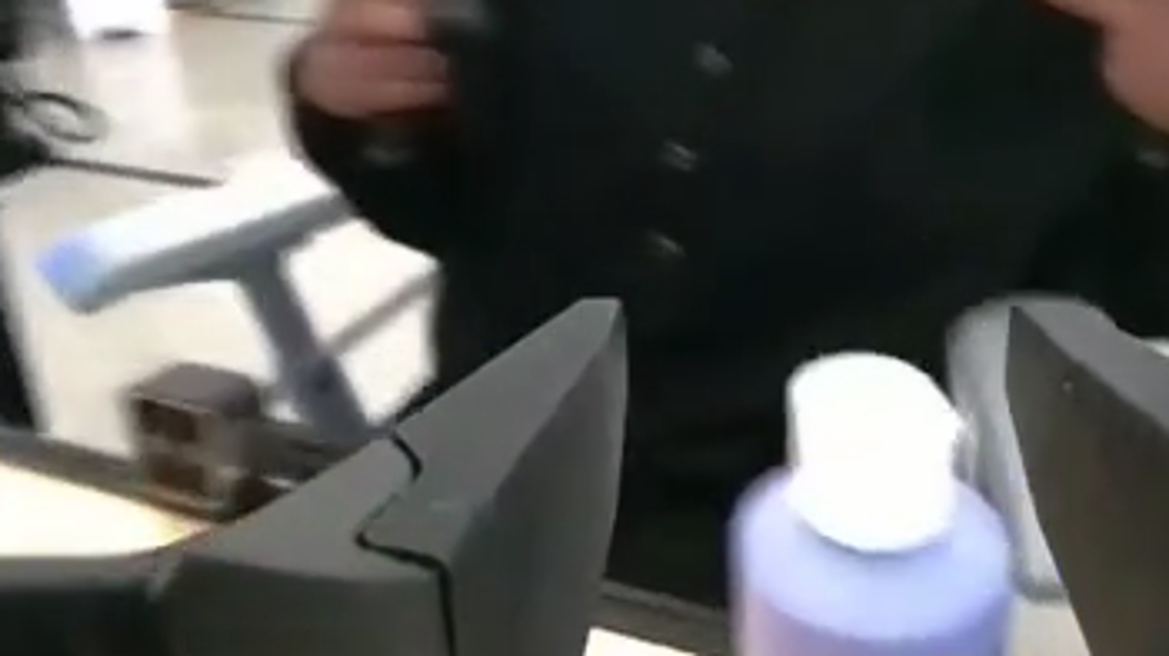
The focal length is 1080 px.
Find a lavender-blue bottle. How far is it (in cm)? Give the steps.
Pixel: (874, 557)
Edges: (731, 556), (1010, 556)
Size in the image = 1010 - 731 = 279 px
Physical size ≈ 4.9 cm
Depth = focal length · physical size / size in the image = 1080 · 4.9 / 279 = 19.0 cm
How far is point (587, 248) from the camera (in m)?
0.639
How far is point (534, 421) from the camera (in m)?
0.078
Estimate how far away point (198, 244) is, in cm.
75.2
